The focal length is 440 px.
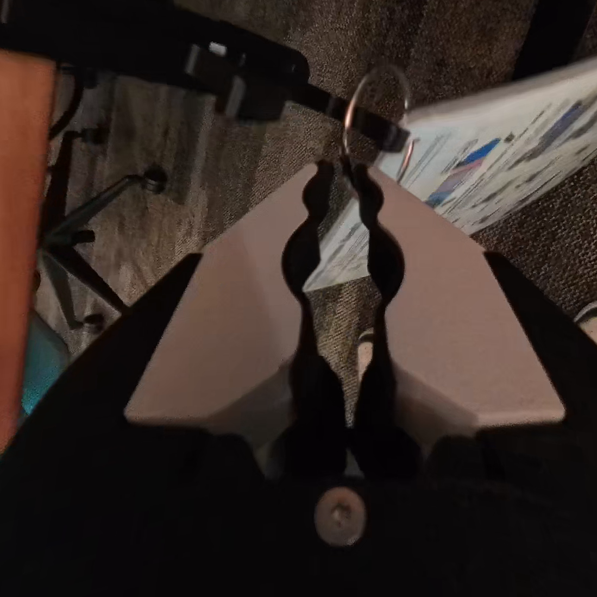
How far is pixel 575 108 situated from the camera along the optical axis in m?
0.215

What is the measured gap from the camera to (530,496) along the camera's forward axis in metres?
0.055

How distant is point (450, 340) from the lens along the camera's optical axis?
76mm

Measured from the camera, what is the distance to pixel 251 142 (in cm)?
98.5

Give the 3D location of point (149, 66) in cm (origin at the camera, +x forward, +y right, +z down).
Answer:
(9.4, -3.3, -5.2)

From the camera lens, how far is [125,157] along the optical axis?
4.480ft

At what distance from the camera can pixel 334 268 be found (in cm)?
23.6

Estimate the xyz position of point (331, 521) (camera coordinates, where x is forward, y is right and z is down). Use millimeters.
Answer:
(57, 4, 25)

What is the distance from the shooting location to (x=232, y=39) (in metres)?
0.104

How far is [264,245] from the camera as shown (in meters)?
0.098

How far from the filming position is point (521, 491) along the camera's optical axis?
55 millimetres

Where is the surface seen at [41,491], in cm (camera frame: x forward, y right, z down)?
(6.5, -3.2, 2.3)
